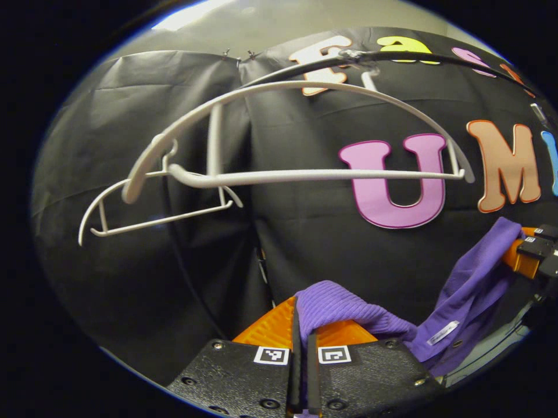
**Question:** Seen from the camera, which is farther off, the black cloth wall located at (176, 244) or the point at (377, 126)?
[A] the point at (377, 126) [B] the black cloth wall located at (176, 244)
**Answer:** A

**Question:** Seen from the camera, which is farther off, the point at (213, 91) or the point at (365, 112)?
[A] the point at (365, 112) [B] the point at (213, 91)
**Answer:** B

**Question:** Seen from the camera, which is farther off, the point at (190, 170) or the point at (167, 198)?
[A] the point at (190, 170) [B] the point at (167, 198)
**Answer:** A

**Question:** the depth at the point at (426, 303)?
[A] 0.644 metres [B] 0.373 metres
**Answer:** B

**Question:** How far does the camera sit from the point at (363, 107)?
[A] 0.417 metres [B] 0.198 metres [C] 0.879 metres [D] 1.855 metres
**Answer:** A

**Question:** Between the point at (167, 198) and the black cloth wall located at (176, 244), how far is it?
[A] 0.096 metres [B] 0.143 metres
**Answer:** A

